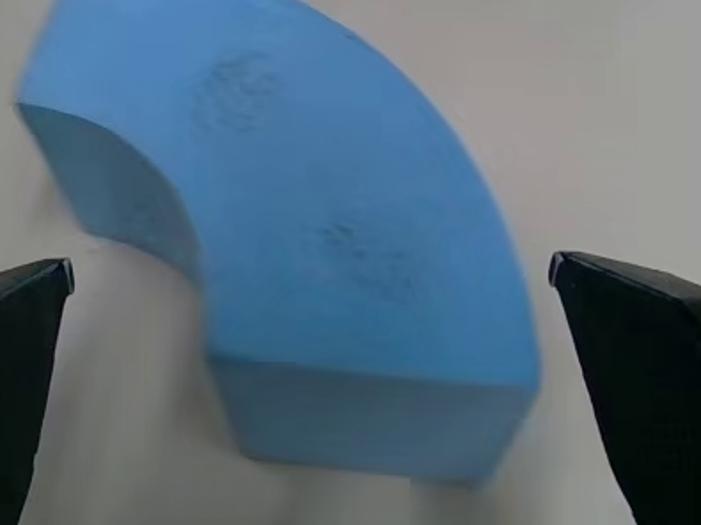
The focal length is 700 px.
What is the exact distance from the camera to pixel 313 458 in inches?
4.94

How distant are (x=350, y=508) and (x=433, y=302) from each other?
47 mm

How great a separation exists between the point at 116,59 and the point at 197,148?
1.03 inches

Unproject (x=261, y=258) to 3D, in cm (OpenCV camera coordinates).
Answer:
(-1.3, -0.1, 10.4)

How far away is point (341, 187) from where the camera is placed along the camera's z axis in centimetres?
11.0

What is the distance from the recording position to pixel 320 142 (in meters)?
0.114

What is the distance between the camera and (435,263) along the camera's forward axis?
0.346 feet

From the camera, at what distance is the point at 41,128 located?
0.402 ft

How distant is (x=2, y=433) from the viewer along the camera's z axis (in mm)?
75

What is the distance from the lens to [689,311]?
7.7 centimetres

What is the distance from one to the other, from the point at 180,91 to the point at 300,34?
0.024 meters

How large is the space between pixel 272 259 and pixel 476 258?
1.19 inches

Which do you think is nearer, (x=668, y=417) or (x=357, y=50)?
(x=668, y=417)

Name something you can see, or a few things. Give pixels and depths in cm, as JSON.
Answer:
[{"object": "light blue curved foam block", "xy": [297, 203], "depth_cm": 10.9}]

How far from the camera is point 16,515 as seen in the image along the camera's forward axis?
7.9 centimetres

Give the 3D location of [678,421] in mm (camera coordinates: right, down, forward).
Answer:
(34, 16, 77)

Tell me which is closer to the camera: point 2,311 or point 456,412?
point 2,311
